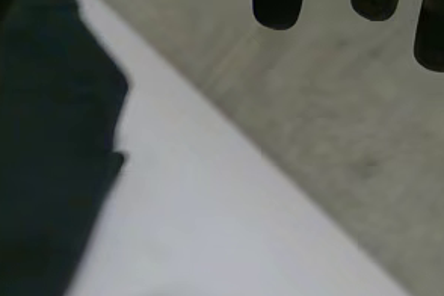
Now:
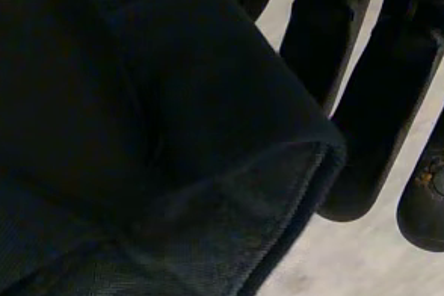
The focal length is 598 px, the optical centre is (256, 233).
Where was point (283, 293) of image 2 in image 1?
[353, 181]
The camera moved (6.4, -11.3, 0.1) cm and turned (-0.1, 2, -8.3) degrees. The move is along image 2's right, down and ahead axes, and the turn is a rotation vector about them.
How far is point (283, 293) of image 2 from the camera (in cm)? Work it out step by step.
In image 1: (353, 181)
Lens distortion: small
With the camera's turn undone = (353, 181) rotated by (0.1, -2, 8.3) degrees = (338, 193)
Parallax in y = 193 - 293 = -100 px
Pixels from centre = 193 - 233 = -40 px
Depth = (focal length · move down - pixels from centre · move ahead) / parallax = (598 · (-11.3) - (-40) · 0.1) / (-100) = (-6757.4 - (-4)) / (-100) = -6753.4 / (-100) = 67.5 cm
